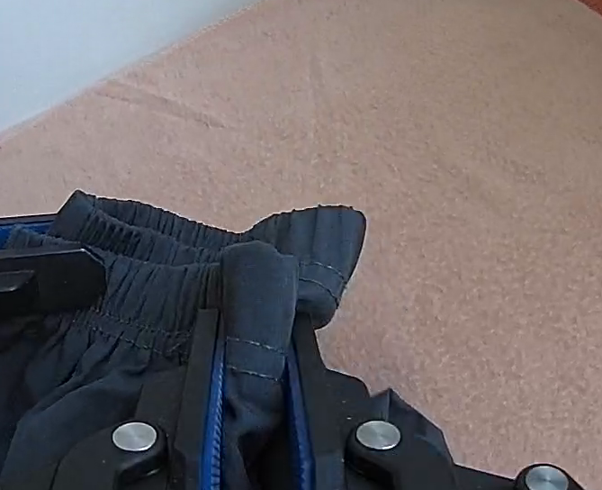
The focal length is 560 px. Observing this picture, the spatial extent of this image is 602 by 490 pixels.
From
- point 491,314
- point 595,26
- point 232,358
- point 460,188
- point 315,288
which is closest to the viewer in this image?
point 232,358

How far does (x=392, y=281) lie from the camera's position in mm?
187

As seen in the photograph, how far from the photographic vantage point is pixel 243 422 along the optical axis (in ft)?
0.322

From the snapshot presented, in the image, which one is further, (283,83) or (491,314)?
(283,83)

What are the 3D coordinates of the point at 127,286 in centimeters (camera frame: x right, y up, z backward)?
(-4.5, -1.2, -14.1)

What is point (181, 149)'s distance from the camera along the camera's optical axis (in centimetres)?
24.2

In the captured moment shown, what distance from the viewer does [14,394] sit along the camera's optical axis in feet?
0.433

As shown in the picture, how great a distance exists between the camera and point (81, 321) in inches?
5.44

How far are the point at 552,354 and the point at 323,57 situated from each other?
0.585 ft

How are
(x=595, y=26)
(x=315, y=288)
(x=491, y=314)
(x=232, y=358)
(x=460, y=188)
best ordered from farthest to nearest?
(x=595, y=26) > (x=460, y=188) > (x=491, y=314) > (x=315, y=288) > (x=232, y=358)

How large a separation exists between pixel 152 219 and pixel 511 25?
21.0 cm

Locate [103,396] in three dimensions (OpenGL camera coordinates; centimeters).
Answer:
(-4.6, -3.7, -12.3)

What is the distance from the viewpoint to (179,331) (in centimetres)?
13.2

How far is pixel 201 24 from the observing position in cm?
30.5

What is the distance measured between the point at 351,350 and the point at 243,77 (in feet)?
0.507

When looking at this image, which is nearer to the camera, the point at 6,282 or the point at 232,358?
the point at 232,358

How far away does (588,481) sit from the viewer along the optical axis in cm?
13.6

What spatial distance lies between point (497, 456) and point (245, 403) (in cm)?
9.0

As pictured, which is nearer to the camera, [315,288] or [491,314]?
[315,288]

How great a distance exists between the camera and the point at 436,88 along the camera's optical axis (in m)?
0.238

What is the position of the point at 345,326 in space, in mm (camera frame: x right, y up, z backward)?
(15, -27, -180)

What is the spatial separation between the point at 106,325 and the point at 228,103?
15.0cm

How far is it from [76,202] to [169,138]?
10.4cm
